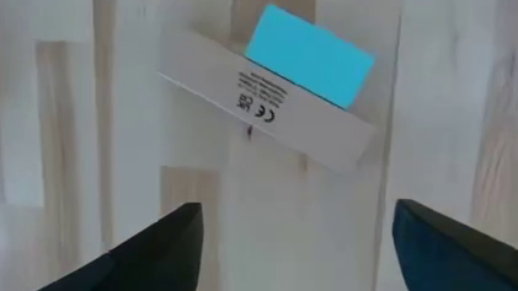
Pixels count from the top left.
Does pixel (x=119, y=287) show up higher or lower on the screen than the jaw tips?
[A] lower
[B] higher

A

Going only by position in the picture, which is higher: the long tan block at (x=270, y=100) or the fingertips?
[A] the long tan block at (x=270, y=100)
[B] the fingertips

A

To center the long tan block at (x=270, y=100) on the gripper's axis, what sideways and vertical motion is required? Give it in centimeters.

0.5 cm left, 0.7 cm up

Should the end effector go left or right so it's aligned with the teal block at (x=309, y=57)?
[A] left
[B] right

B

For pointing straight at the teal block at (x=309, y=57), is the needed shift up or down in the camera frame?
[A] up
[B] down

A

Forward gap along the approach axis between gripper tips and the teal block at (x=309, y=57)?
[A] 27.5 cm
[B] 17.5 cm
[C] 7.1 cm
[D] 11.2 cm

D

